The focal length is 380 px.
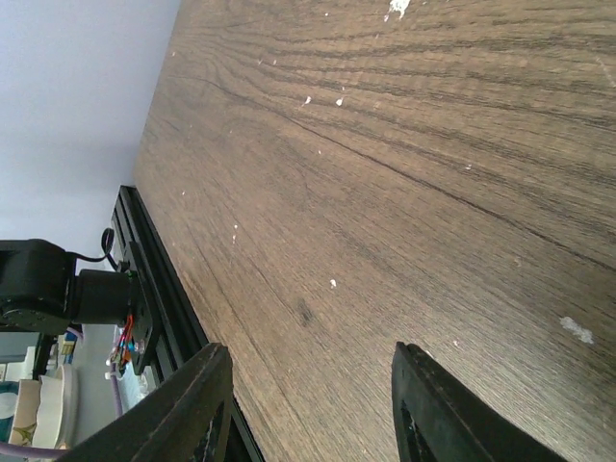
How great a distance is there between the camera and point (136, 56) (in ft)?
1.996

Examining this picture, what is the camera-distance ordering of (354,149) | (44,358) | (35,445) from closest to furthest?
(354,149), (35,445), (44,358)

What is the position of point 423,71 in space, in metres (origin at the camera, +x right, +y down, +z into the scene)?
(0.053, -0.072, 0.170)

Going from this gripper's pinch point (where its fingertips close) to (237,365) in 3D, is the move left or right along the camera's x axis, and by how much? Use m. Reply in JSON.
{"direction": "left", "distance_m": 0.048}

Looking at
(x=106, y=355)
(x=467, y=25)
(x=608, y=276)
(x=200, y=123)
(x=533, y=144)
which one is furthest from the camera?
(x=106, y=355)

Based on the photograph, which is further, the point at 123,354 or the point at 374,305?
the point at 123,354

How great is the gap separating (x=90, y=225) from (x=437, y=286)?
0.711m

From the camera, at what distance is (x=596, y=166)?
11.1 cm

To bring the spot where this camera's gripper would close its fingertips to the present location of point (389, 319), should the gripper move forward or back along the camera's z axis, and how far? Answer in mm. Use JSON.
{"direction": "forward", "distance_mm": 67}

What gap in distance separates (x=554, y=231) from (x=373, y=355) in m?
0.088

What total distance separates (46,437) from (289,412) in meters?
0.601

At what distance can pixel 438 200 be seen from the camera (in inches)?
6.00

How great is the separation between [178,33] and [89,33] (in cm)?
14.8

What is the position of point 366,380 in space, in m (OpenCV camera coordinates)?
(0.027, 0.066, 0.166)

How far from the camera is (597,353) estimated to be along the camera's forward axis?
10.4 cm

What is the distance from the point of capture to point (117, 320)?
429 mm

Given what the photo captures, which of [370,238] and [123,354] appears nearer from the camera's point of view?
[370,238]

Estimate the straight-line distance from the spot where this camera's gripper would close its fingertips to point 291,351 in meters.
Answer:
0.122

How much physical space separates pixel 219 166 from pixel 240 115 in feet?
0.158

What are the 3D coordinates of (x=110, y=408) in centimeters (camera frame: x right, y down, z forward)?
(-26.0, 23.6, 49.3)

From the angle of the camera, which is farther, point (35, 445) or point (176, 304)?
point (35, 445)

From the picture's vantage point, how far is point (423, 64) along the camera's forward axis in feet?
0.559

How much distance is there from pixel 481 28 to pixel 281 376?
19.7 cm

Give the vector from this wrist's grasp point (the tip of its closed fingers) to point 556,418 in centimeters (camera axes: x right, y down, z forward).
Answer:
(7.2, 2.0, 1.3)

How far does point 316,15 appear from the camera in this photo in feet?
0.819

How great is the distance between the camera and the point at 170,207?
431 millimetres

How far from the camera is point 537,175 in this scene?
124mm
